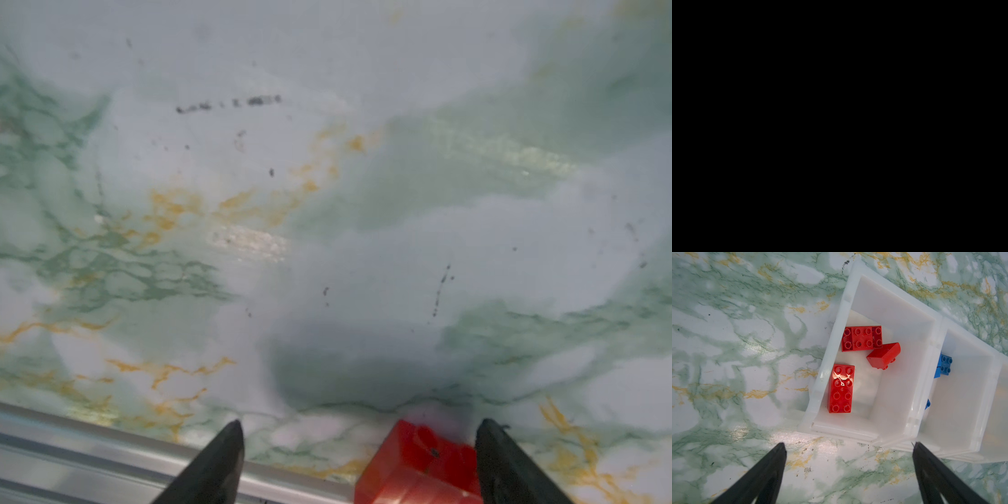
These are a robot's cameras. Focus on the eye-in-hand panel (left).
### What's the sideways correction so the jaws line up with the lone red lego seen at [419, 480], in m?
Right 0.019m

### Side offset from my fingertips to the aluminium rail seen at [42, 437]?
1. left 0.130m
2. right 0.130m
1. left 0.130m

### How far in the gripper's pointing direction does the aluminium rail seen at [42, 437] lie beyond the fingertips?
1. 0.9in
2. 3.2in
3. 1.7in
1. 0.9in

